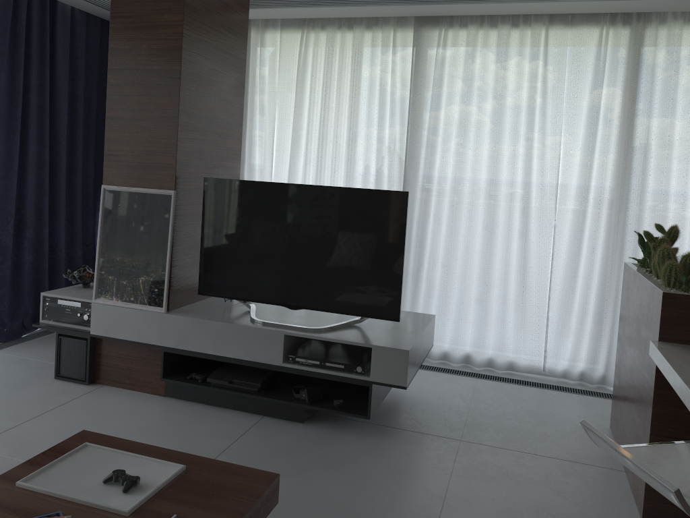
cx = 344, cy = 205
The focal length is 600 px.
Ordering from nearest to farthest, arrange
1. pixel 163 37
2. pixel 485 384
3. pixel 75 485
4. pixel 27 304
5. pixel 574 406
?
1. pixel 75 485
2. pixel 163 37
3. pixel 574 406
4. pixel 485 384
5. pixel 27 304

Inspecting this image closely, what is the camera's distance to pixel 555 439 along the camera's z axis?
10.6 feet

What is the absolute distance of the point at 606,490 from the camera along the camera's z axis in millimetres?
2717

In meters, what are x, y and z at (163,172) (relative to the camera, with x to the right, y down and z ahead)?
(-1.05, -0.19, 3.43)

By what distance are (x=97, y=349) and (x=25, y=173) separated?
1653 mm

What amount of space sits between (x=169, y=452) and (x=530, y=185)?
3.05 metres

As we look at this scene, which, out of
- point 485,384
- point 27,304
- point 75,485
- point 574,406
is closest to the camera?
point 75,485

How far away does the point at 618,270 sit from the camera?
4.10 m

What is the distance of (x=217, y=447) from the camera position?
289cm

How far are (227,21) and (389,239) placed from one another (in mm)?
1806

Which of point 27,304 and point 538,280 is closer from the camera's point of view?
point 538,280

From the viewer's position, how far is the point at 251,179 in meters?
4.91

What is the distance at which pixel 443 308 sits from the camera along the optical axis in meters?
4.43

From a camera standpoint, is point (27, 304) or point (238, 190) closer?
point (238, 190)

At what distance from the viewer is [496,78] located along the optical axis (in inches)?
168

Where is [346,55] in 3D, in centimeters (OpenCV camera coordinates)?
(1, -118, 468)

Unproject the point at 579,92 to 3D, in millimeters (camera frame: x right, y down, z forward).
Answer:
(1623, -788, 4127)

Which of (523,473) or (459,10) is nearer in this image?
(523,473)

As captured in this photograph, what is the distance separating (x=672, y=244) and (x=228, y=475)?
7.53ft

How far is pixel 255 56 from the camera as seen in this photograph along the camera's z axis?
4.85 meters

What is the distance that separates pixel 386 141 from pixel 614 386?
7.53ft

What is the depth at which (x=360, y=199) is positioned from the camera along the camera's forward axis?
3.24 metres

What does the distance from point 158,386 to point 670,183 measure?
3.54 m
